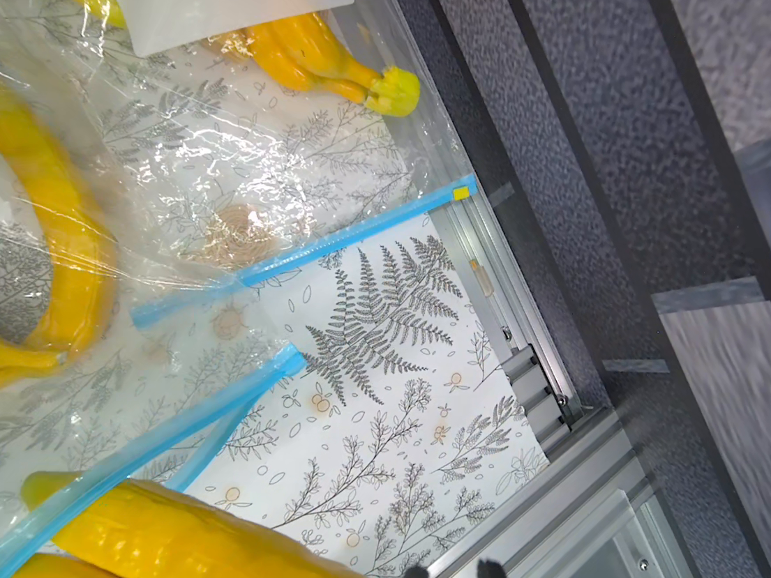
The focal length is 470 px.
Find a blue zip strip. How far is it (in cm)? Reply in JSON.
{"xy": [158, 309], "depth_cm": 30.6}
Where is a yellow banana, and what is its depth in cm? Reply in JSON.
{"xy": [74, 321], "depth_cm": 28.8}
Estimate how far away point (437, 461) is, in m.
0.37
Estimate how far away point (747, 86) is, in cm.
22.7
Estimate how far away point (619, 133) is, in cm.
30.1
